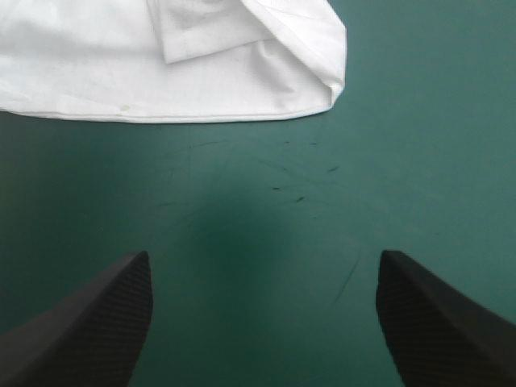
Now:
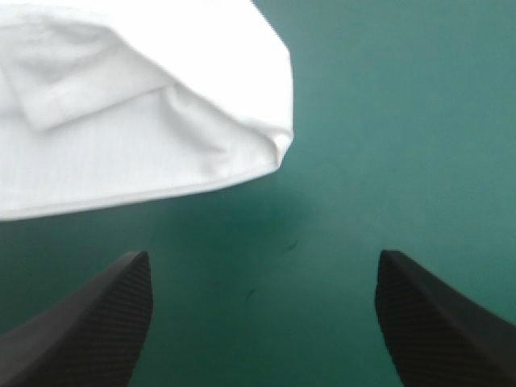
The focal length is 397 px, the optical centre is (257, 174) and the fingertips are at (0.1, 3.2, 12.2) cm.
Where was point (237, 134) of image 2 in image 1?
[304, 80]
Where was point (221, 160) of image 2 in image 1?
[290, 98]
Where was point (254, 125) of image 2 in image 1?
[318, 72]
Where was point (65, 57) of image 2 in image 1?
[198, 11]
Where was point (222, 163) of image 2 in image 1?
[290, 100]
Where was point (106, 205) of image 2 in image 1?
[205, 121]
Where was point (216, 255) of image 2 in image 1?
[277, 167]
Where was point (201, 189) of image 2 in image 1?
[273, 118]
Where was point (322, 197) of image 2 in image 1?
[360, 135]
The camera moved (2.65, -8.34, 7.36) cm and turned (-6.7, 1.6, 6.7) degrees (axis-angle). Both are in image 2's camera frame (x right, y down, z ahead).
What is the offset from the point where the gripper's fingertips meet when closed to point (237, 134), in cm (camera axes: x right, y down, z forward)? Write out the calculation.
Match in image 1: (304, 80)
Lens distortion: small
With the camera's turn undone = (304, 80) rotated by (6.7, -1.6, -6.7) degrees = (280, 25)
Shift in y = 25 − 134 = -109 px
Pixels from centre = 25 − 174 = -149 px
Depth = (focal length × move down − pixels from centre × move ahead) / shift = (397 × (-8.34) − (-149) × 7.36) / (-109) = (-3310.98 − (-1096.64)) / (-109) = -2214.34 / (-109) = 20.3 cm
Right of the camera = (x − centre x) × depth / focal length = (237 − 257) × 20.3 / 397 = -1.0 cm
Down from the camera = (y − centre y) × depth / focal length = (134 − 174) × 20.3 / 397 = -2.0 cm
Offset = (right, down, depth) − fingertips = (-1.0, -2.0, 20.3) − (0.1, 3.2, 12.2) = (-1.1, -5.2, 8.1) cm
Would closing now pinch that exact spot? no
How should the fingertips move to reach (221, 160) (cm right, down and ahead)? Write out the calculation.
Match in image 1: (290, 98)
Lens distortion: small
With the camera's turn undone = (290, 98) rotated by (6.7, -1.6, -6.7) degrees = (268, 46)
Shift in y = 46 − 160 = -114 px
Pixels from centre = 46 − 174 = -128 px
Depth = (focal length × move down − pixels from centre × move ahead) / shift = (397 × (-8.34) − (-128) × 7.36) / (-114) = (-3310.98 − (-942.08)) / (-114) = -2368.9 / (-114) = 20.8 cm
Right of the camera = (x − centre x) × depth / focal length = (221 − 257) × 20.8 / 397 = -1.9 cm
Down from the camera = (y − centre y) × depth / focal length = (160 − 174) × 20.8 / 397 = -0.7 cm
Offset = (right, down, depth) − fingertips = (-1.9, -0.7, 20.8) − (0.1, 3.2, 12.2) = (-2.0, -3.9, 8.6) cm
Would closing now pinch that exact spot? no
